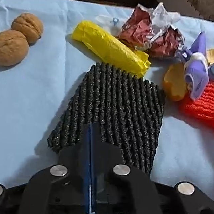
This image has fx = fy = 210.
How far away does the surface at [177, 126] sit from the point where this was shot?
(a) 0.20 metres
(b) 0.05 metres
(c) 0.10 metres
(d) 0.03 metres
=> (a) 0.20 metres
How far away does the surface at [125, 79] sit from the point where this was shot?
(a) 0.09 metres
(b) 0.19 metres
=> (b) 0.19 metres
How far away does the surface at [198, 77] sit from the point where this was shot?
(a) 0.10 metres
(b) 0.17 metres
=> (b) 0.17 metres
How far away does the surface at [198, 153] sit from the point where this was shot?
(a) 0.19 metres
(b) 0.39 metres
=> (a) 0.19 metres
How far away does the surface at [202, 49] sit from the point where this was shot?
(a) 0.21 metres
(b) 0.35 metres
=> (a) 0.21 metres
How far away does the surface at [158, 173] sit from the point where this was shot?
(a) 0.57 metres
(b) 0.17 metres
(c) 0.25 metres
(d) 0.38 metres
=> (b) 0.17 metres
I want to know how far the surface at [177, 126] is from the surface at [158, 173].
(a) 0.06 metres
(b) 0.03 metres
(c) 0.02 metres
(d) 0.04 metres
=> (a) 0.06 metres
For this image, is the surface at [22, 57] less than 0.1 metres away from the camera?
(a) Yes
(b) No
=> (b) No
